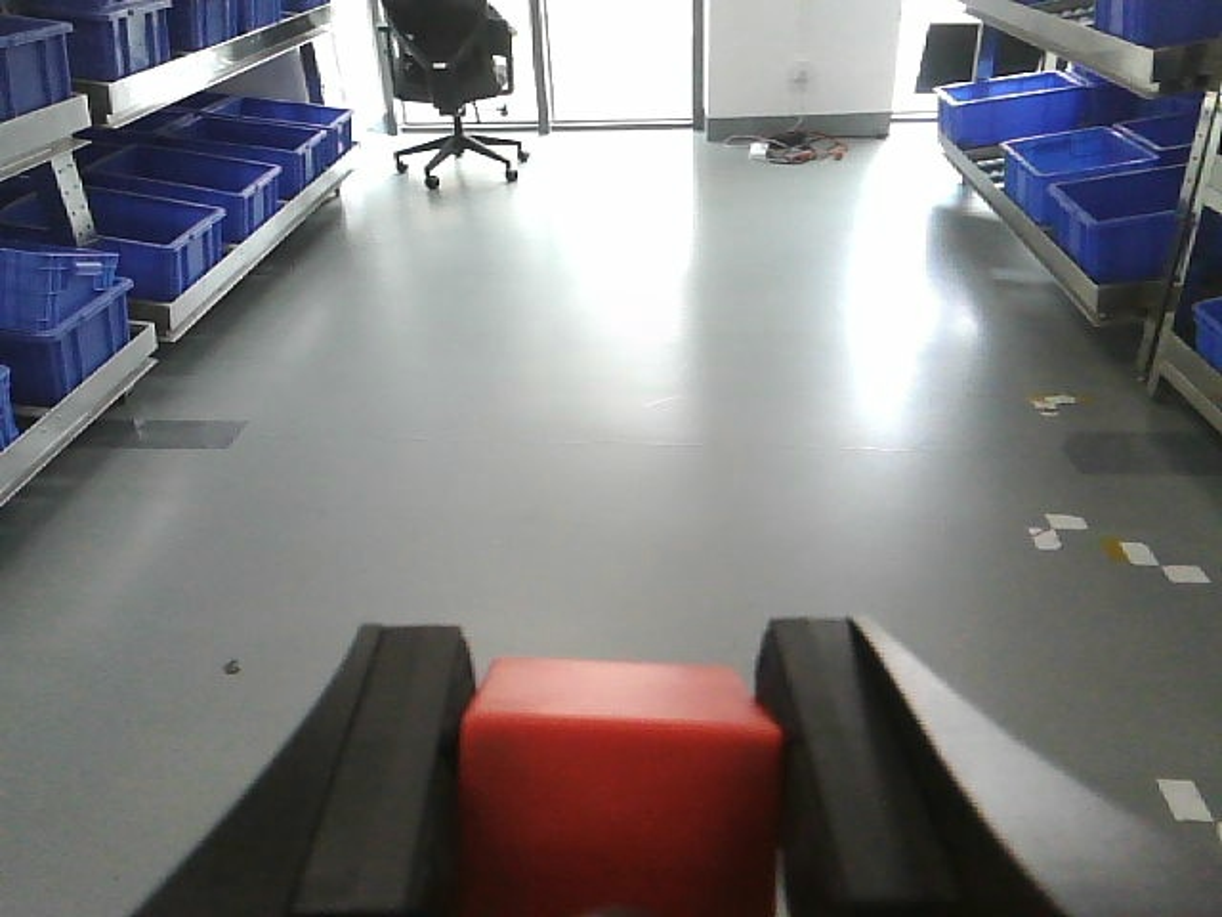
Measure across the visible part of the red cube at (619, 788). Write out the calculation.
Physical span ≈ 3.2 cm
Edges: (461, 788), (779, 788)
Span in pixels = 779 − 461 = 318 px
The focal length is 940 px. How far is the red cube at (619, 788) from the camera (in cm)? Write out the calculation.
Distance = focal length × physical span ÷ span in pixels = 940 × 3.2 ÷ 318 = 9.5 cm
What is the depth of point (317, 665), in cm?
157.5
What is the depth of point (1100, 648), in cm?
153.2
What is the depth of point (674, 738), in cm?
9.5
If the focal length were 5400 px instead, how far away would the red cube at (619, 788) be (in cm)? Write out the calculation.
Distance = focal length × physical span ÷ span in pixels = 5400 × 3.2 ÷ 318 = 54.3 cm
